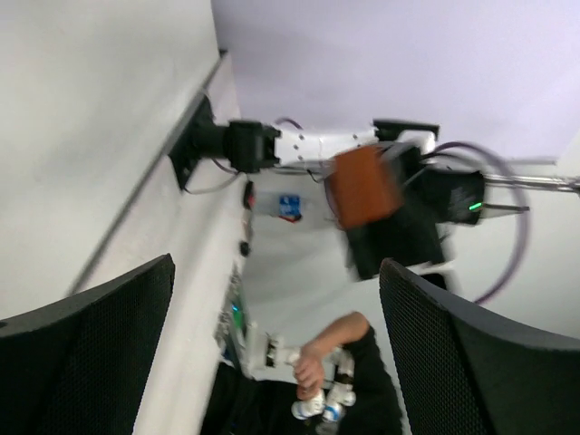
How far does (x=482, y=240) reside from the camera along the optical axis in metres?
1.242

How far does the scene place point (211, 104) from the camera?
705 millimetres

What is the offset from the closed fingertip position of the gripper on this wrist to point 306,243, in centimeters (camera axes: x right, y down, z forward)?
(7.4, 7.1, 119.2)

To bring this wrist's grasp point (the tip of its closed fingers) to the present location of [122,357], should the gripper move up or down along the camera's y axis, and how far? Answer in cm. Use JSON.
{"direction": "down", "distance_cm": 2.3}

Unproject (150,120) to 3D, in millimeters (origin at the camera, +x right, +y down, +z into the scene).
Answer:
(-191, -139, 490)

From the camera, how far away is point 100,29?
1.214 feet

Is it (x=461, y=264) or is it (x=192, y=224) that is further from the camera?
(x=461, y=264)

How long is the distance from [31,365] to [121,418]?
47 mm

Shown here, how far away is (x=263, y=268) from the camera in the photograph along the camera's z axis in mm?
1455

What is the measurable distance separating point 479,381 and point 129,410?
0.099 meters

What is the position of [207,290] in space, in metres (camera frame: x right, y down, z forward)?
(-0.182, 0.160, 0.802)

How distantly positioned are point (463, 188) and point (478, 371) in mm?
300

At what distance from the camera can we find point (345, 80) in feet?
2.689

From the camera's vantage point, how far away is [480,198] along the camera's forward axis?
33.3 centimetres

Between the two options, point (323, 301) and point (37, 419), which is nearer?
point (37, 419)

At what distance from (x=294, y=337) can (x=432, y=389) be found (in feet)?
5.969

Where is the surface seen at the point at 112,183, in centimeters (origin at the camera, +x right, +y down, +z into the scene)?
(-20.6, -4.2, 41.2)

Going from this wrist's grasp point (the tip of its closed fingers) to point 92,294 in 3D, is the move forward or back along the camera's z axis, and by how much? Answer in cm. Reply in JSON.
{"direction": "back", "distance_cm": 5.1}

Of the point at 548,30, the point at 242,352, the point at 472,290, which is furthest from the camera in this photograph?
the point at 472,290

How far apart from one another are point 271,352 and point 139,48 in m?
1.019

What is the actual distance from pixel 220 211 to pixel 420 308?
0.778 m

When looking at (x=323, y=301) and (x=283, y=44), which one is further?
(x=323, y=301)

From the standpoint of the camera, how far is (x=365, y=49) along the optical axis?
2.502 ft

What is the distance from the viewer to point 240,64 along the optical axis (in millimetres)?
818

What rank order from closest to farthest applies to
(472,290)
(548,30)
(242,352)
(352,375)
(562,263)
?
(548,30) < (352,375) < (242,352) < (562,263) < (472,290)

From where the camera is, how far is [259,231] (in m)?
1.316

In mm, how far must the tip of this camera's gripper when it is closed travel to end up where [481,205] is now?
267
